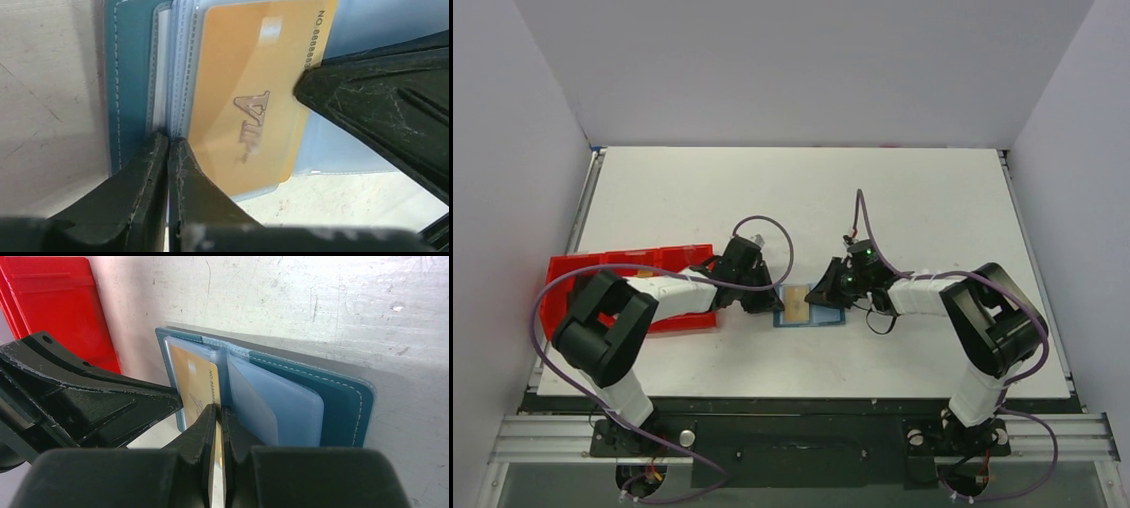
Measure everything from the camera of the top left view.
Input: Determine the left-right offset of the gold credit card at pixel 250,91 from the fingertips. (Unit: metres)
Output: It's 0.029 metres right.
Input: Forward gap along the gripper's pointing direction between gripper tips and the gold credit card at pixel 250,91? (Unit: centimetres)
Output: About 1.6 centimetres.
